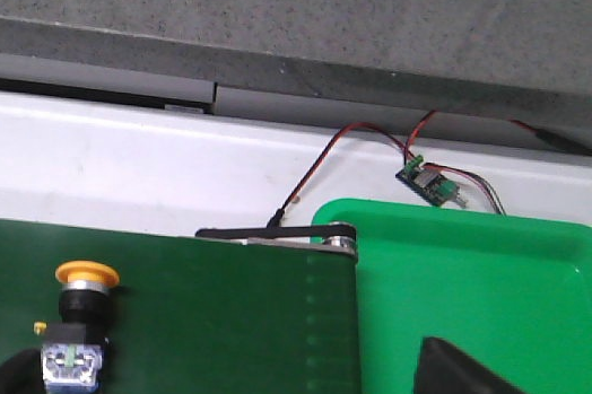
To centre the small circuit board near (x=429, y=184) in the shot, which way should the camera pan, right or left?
right
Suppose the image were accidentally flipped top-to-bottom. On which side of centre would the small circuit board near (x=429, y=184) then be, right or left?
right
